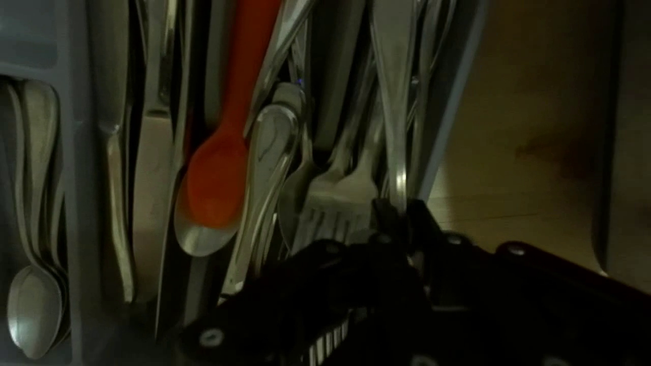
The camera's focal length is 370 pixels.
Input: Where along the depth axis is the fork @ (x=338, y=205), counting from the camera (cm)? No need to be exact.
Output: The camera is 21 cm from the fork @ (x=338, y=205).
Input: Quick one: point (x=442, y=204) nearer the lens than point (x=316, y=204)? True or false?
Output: False.
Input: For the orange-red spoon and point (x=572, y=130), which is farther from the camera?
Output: It would be point (x=572, y=130).
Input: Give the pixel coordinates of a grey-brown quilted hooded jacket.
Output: This image doesn't seem to have a grey-brown quilted hooded jacket in it.
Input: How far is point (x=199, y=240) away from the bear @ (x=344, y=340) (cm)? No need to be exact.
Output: There isn't a bear in this view.
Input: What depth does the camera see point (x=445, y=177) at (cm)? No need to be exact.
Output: Maybe 25 cm.
